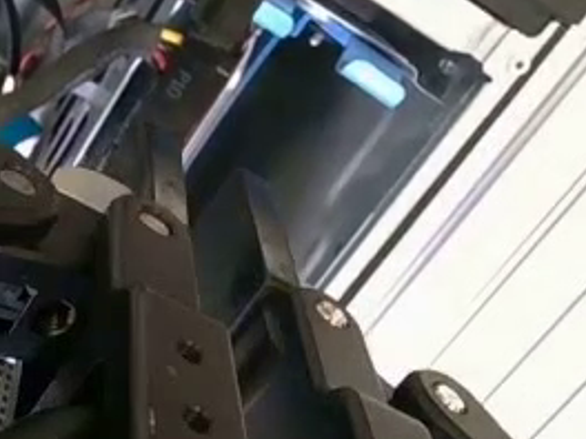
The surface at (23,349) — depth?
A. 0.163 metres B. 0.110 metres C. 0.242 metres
B
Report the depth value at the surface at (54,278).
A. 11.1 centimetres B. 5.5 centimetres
A
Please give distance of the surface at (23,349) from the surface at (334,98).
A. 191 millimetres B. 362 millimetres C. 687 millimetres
A
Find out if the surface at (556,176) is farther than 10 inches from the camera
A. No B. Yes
B
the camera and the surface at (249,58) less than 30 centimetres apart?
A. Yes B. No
A
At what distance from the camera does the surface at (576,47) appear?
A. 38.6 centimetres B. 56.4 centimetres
A
